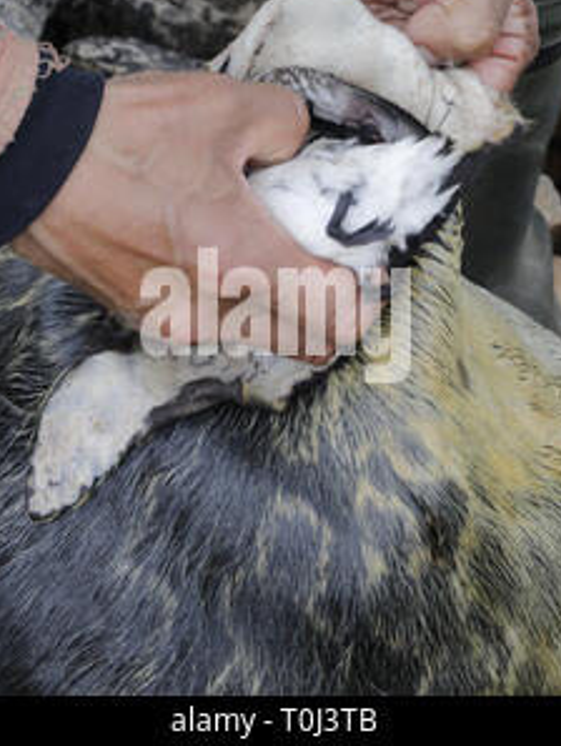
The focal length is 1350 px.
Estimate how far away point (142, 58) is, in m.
1.910
